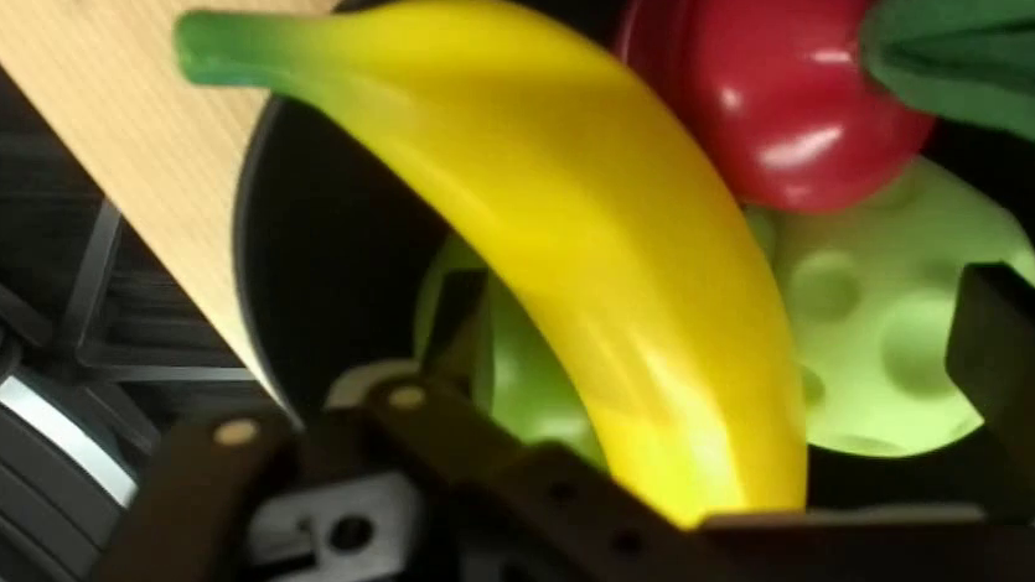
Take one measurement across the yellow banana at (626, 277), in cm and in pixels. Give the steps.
Physical size ≈ 8.6 cm
Endpoints: (347, 15), (806, 446)
Size in pixels = √((806 - 347)² + (446 - 15)²) = 630 px
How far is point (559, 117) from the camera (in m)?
0.115
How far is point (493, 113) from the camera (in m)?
0.112
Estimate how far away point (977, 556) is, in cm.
8.9
